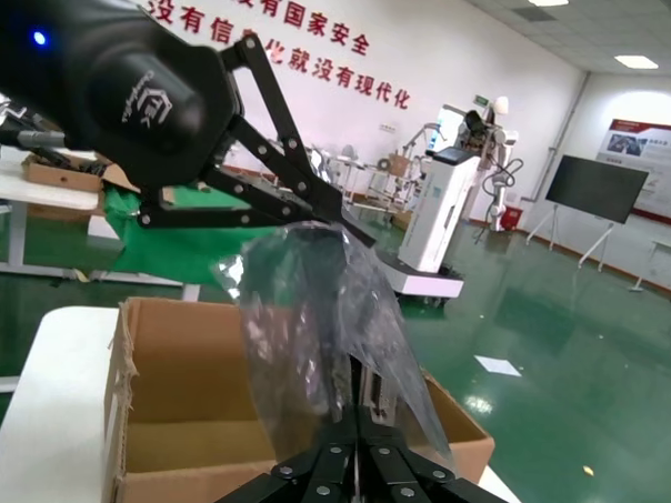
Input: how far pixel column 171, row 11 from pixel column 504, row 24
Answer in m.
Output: 4.614
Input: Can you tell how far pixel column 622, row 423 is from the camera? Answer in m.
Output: 2.507
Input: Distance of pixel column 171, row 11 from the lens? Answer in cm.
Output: 510.3
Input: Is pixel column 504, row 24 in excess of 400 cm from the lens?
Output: Yes
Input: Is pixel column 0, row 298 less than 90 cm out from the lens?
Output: No
